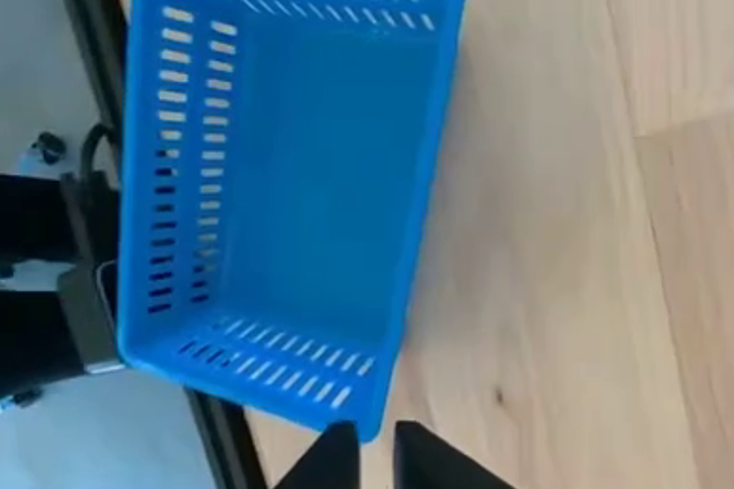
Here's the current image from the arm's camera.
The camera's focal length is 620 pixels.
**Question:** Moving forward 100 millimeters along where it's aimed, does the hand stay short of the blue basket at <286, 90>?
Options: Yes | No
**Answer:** Yes

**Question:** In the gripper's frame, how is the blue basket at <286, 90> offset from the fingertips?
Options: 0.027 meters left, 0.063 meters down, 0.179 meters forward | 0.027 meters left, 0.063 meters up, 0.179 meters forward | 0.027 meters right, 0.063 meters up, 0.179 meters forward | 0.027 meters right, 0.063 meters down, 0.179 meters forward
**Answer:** 0.027 meters left, 0.063 meters up, 0.179 meters forward

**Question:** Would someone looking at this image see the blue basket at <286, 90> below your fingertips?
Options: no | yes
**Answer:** no

